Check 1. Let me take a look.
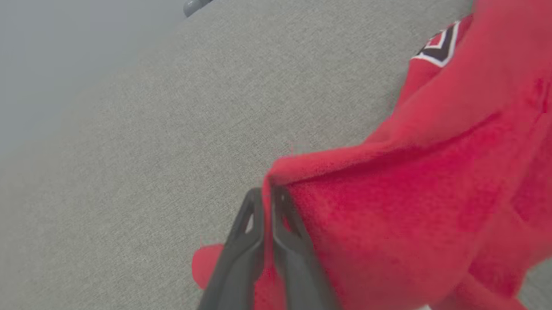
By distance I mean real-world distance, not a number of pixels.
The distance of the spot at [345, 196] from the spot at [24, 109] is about 68.8 centimeters.
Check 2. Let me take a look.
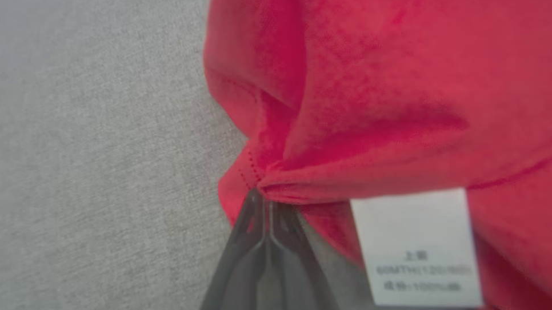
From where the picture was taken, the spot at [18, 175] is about 12.1 centimeters away.
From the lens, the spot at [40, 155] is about 12.5 centimeters away.
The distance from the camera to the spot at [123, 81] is 13.8 centimeters.
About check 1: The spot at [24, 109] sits 53.7 centimeters from the camera.
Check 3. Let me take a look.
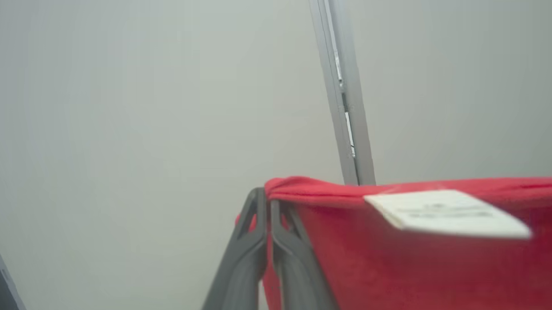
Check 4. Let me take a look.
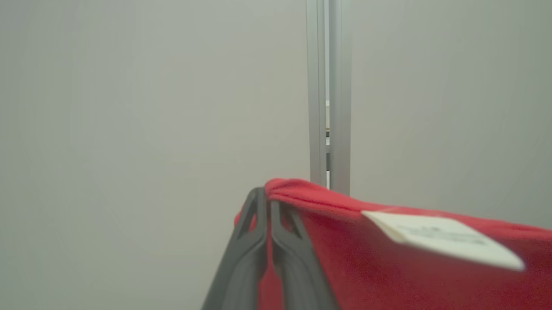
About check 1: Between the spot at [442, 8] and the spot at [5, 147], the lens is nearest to the spot at [442, 8].
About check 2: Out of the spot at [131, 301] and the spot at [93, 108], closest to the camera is the spot at [131, 301].
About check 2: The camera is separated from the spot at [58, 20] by 17.4 centimeters.
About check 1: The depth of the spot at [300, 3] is 26.7 centimeters.
